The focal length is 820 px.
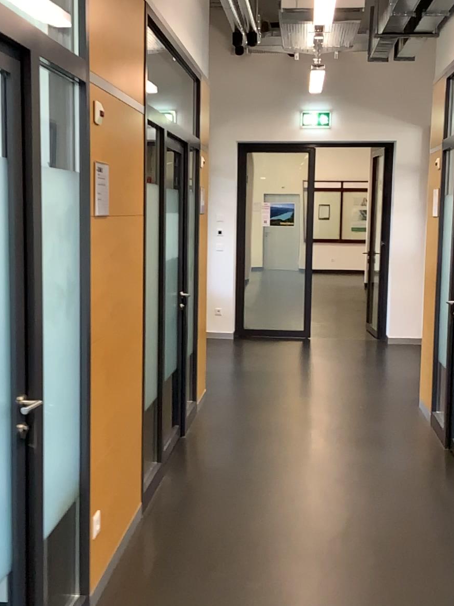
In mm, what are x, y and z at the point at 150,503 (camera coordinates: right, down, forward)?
(-409, 1075, 4433)

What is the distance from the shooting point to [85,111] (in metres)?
3.05

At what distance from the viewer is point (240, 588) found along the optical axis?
3482 mm

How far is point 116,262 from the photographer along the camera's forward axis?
3.65 meters

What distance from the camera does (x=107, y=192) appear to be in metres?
3.51

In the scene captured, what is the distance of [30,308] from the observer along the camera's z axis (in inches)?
102

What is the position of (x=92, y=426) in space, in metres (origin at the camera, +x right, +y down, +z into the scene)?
(-0.57, 0.52, 3.50)

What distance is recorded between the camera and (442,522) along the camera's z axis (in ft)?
13.9

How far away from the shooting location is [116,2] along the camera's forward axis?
3.55 meters

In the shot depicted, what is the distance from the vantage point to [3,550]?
247 cm

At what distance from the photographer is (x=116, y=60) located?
356 cm

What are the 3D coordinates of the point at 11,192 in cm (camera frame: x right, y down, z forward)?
(-64, -32, 241)
